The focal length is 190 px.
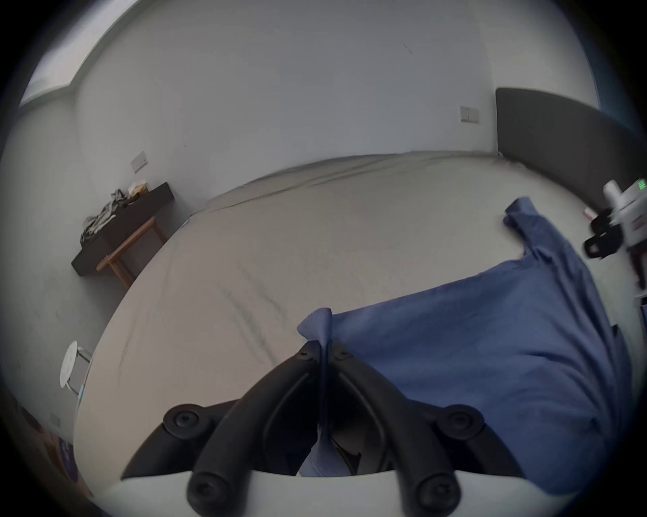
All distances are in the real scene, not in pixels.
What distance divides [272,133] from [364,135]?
493 mm

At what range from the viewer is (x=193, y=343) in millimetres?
250

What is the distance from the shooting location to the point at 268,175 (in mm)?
979

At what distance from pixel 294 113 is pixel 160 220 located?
47.50 inches

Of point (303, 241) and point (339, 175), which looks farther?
point (339, 175)

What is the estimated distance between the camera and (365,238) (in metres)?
0.371

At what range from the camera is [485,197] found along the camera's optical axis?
41.6cm

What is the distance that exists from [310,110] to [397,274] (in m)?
0.952

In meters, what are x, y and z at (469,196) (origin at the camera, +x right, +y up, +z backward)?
(0.419, 0.180, -0.429)

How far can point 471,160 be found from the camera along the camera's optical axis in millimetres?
713

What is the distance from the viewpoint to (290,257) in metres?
0.375

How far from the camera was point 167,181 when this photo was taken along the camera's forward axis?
924 millimetres

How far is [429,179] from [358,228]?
0.389m

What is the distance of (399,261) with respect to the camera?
0.305 m

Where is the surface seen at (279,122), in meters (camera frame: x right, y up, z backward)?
(-0.232, 0.715, -0.817)

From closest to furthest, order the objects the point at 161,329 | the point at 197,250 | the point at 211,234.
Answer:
the point at 161,329, the point at 197,250, the point at 211,234

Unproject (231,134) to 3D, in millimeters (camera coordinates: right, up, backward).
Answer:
(-503, 682, -825)

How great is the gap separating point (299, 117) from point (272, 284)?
917mm

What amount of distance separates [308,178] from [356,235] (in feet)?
1.631

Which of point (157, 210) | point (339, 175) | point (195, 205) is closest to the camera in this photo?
point (339, 175)

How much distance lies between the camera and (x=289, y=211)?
1.810ft

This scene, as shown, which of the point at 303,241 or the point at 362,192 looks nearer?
the point at 303,241

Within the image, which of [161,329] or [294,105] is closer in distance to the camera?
[161,329]
